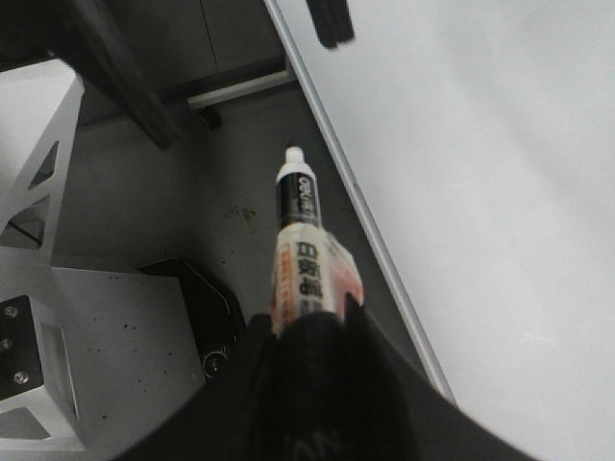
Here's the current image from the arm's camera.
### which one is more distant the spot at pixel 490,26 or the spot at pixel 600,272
the spot at pixel 490,26

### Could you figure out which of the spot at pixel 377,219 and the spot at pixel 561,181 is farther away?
the spot at pixel 377,219

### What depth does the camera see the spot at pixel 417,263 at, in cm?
42.7 centimetres

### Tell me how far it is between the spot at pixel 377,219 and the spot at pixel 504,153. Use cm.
13.8 centimetres

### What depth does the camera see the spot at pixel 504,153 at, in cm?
35.7 centimetres

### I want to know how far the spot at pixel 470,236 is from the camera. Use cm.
38.5 centimetres

